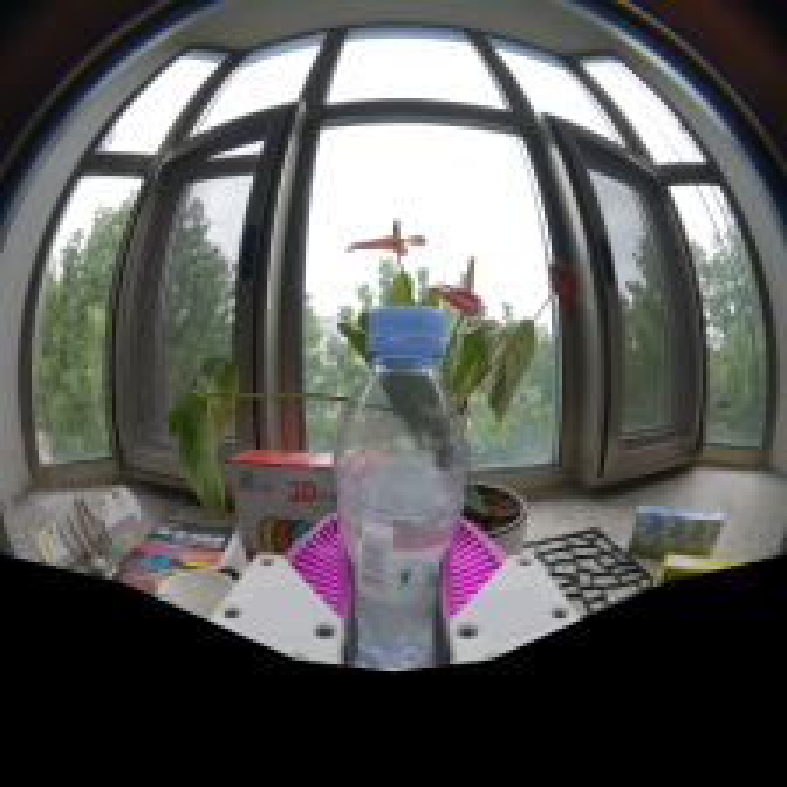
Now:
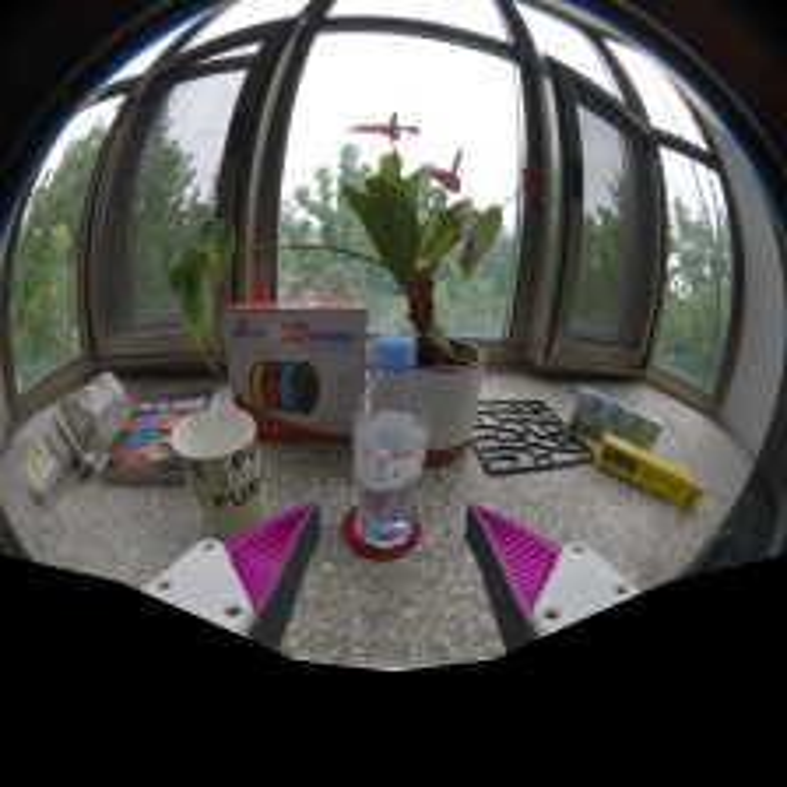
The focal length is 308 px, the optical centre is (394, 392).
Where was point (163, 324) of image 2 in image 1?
hidden
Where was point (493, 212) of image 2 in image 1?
[525, 328]
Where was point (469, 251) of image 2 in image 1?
[500, 384]
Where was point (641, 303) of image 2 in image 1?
[688, 381]
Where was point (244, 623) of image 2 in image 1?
on the gripper
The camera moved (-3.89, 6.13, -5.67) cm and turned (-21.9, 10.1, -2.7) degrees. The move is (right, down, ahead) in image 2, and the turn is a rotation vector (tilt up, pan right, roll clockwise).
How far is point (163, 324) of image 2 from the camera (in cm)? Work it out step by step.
In image 1: hidden, so can't triangulate
Depth ≈ 63.6 cm
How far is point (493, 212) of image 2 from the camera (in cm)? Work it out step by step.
In image 1: (525, 328)
Lens distortion: too large to triangulate
Depth ≈ 39.7 cm
